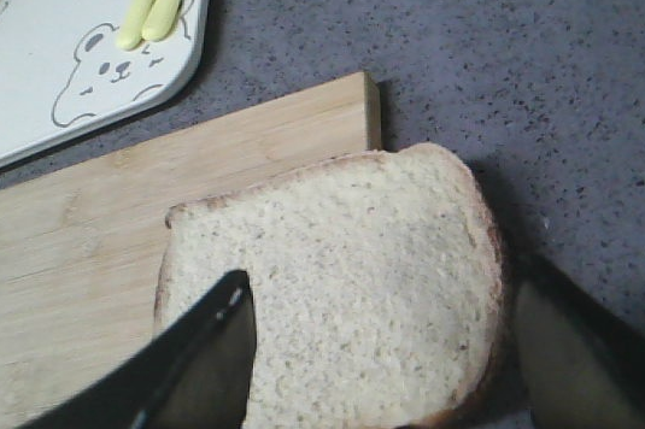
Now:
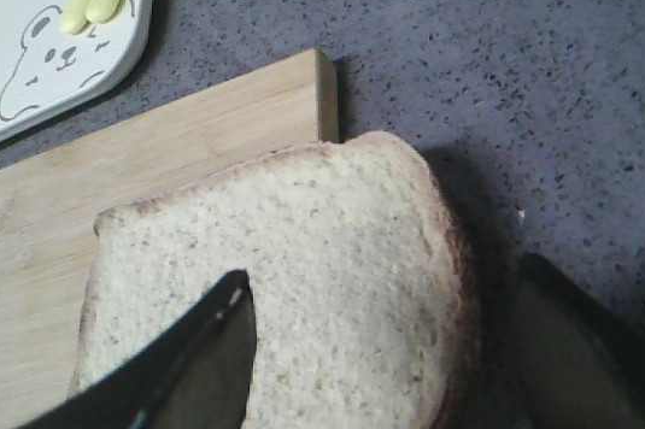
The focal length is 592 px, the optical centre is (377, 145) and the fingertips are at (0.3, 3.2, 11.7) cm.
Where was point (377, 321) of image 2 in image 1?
[429, 300]
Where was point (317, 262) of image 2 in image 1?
[374, 251]
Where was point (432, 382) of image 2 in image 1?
[477, 349]
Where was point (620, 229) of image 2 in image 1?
[632, 233]
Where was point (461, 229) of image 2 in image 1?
[499, 227]
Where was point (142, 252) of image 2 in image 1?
[212, 241]
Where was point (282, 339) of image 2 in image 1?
[344, 314]
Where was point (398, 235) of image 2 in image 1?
[446, 230]
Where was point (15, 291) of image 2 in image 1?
[81, 277]
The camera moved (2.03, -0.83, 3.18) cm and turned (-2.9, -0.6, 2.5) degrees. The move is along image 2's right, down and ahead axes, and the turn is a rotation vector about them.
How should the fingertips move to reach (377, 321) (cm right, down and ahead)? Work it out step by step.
Match in image 1: (429, 300)
Lens distortion: small
With the camera's turn undone = (429, 300) rotated by (2.9, 0.6, -2.5) degrees = (441, 266)
Parallax in x = 441 - 377 = 64 px
Pixels from centre = 441 - 377 = 64 px
Depth = (focal length * move right - pixels from centre * move ahead) / parallax = (592 * 2.03 - 64 * 3.18) / 64 = (1201.76 - 203.52) / 64 = 998.24 / 64 = 15.6 cm
Right of the camera = (x - centre x) * depth / focal length = (377 - 377) * 15.6 / 592 = 0.0 cm
Down from the camera = (y - centre y) * depth / focal length = (321 - 145) * 15.6 / 592 = 4.6 cm
From the fingertips = (right, down, depth) - fingertips = (0.0, 4.6, 15.6) - (0.3, 3.2, 11.7) = (-0.3, 1.4, 3.9) cm
Would closing now pinch that exact spot? no
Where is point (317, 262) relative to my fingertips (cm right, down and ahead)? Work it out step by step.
Match in image 1: (374, 251)
Lens distortion: small
With the camera's turn undone = (374, 251) rotated by (2.9, 0.6, -2.5) degrees = (384, 220)
Parallax in x = 384 - 317 = 67 px
Pixels from centre = 384 - 377 = 7 px
Depth = (focal length * move right - pixels from centre * move ahead) / parallax = (592 * 2.03 - 7 * 3.18) / 67 = (1201.76 - 22.26) / 67 = 1179.5 / 67 = 17.6 cm
Right of the camera = (x - centre x) * depth / focal length = (317 - 377) * 17.6 / 592 = -1.8 cm
Down from the camera = (y - centre y) * depth / focal length = (262 - 145) * 17.6 / 592 = 3.5 cm
From the fingertips = (right, down, depth) - fingertips = (-1.8, 3.5, 17.6) - (0.3, 3.2, 11.7) = (-2.1, 0.3, 5.9) cm
Would closing now pinch that exact spot? no
